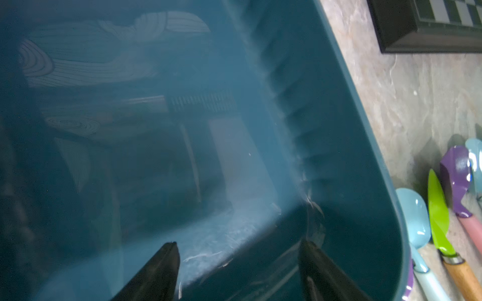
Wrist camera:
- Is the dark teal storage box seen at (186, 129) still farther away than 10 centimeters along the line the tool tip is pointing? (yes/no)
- No
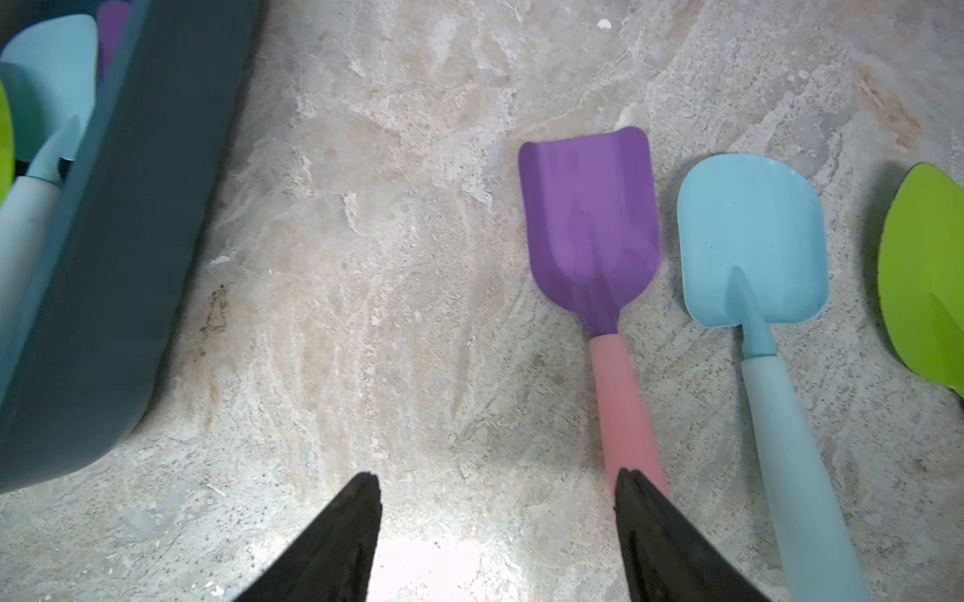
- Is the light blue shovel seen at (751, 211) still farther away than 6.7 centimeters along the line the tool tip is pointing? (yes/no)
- Yes
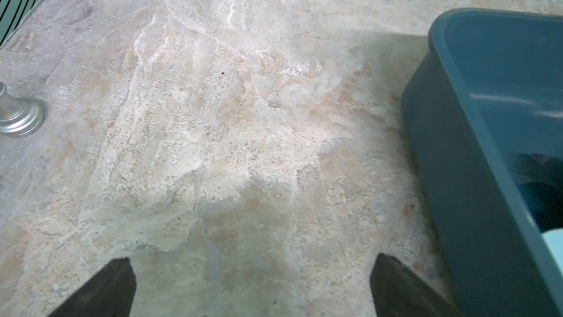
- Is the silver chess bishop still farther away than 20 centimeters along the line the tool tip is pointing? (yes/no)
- No
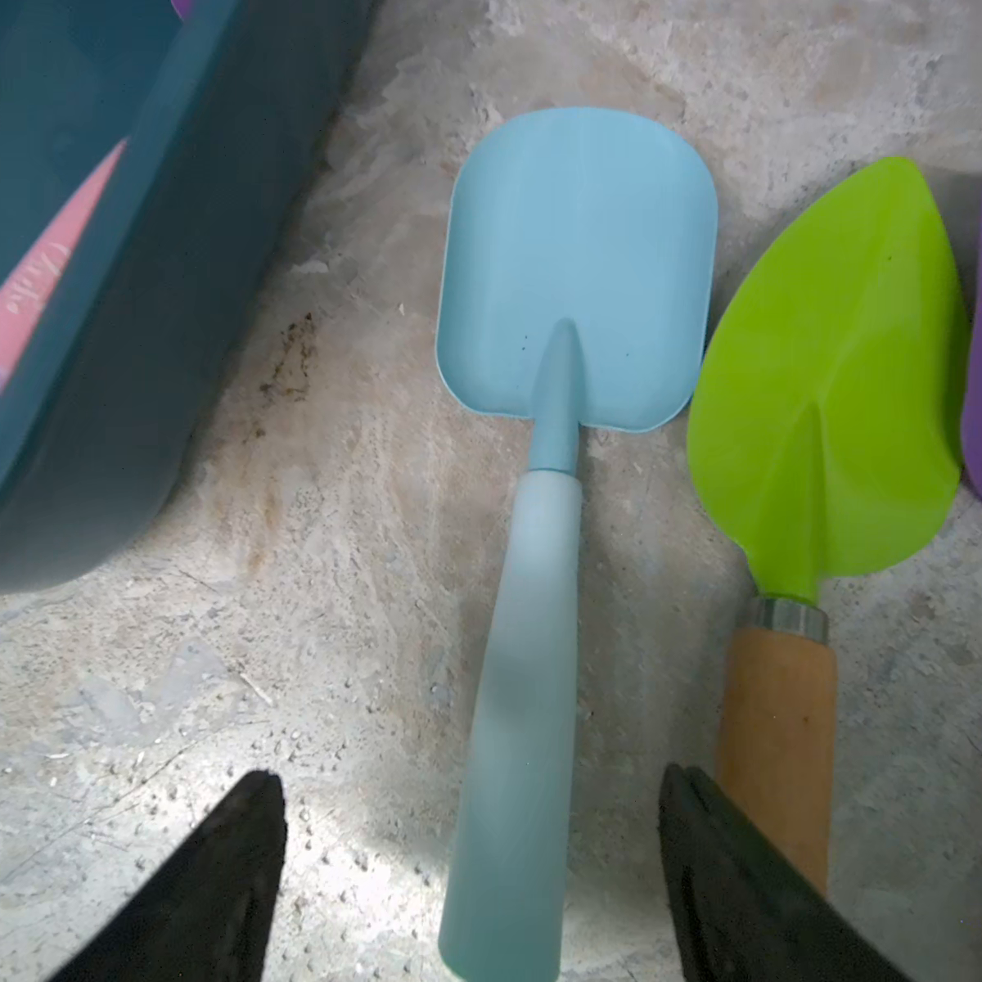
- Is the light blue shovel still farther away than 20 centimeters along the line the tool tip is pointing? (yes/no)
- No
